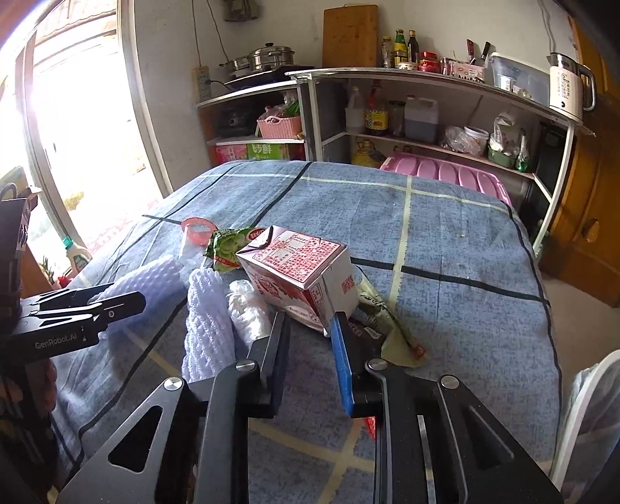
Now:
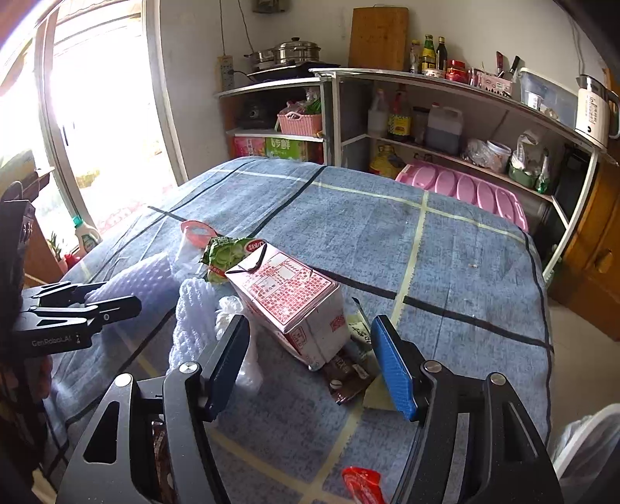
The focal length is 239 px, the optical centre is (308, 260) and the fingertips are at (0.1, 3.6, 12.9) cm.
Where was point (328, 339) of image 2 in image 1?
[340, 301]
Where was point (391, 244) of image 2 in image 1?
[383, 223]
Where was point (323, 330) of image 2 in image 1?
[336, 291]
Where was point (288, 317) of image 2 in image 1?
[306, 276]
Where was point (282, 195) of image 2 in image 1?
[274, 191]
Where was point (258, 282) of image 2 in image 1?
[271, 254]
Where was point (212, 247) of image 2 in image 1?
[215, 239]
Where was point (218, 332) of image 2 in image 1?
[232, 313]
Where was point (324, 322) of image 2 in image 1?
[337, 282]
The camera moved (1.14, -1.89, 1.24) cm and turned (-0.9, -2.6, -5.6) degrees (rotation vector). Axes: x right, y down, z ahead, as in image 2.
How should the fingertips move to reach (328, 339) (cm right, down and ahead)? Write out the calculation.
In image 1: (340, 301)
Lens distortion: too large to triangulate
Depth by eye ≈ 12.9 cm
Right of the camera = (x - centre x) × depth / focal length = (328 - 308) × 12.9 / 239 = 1.1 cm
Down from the camera = (y - centre y) × depth / focal length = (339 - 260) × 12.9 / 239 = 4.3 cm
From the fingertips = (right, down, depth) - fingertips = (1.1, 4.3, 12.9) - (0.1, 3.6, 12.9) = (1.0, 0.7, 0.0) cm
Between the fingers? yes
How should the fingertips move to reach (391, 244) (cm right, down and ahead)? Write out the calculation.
In image 1: (383, 223)
Lens distortion: small
With the camera's turn undone = (383, 223) rotated by (0.9, 2.6, 5.6) degrees = (399, 227)
Disparity in y = 227 - 244 = -17 px
Pixels from centre = 227 - 260 = -33 px
Depth = (focal length × move down - pixels from centre × move ahead) / disparity = (239 × (-1.89) - (-33) × 1.24) / (-17) = (-451.71 - (-40.92)) / (-17) = -410.79 / (-17) = 24.2 cm
Right of the camera ≈ 8.8 cm
Down from the camera ≈ -1.7 cm
From the fingertips = (right, down, depth) - fingertips = (8.8, -1.7, 24.2) - (0.1, 3.6, 12.9) = (8.7, -5.3, 11.3) cm
Between the fingers? no
